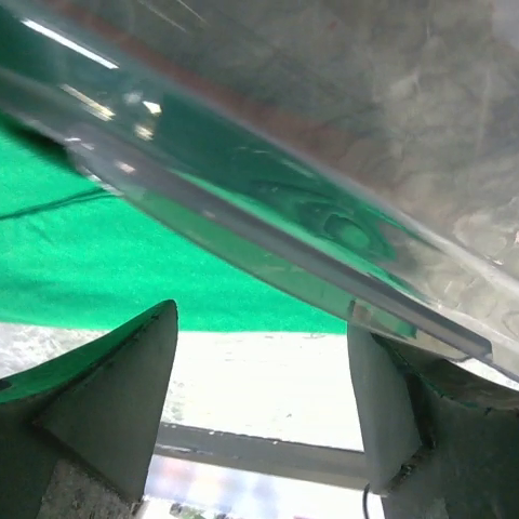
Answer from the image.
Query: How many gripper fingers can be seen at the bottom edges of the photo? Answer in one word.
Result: Two
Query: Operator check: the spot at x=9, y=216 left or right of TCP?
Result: Left
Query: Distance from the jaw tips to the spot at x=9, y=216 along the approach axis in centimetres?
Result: 10.0 centimeters
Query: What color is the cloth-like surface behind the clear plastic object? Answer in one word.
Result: Green
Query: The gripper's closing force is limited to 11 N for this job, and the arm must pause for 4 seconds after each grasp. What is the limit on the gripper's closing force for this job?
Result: The gripper's closing force is limited to 11 N.
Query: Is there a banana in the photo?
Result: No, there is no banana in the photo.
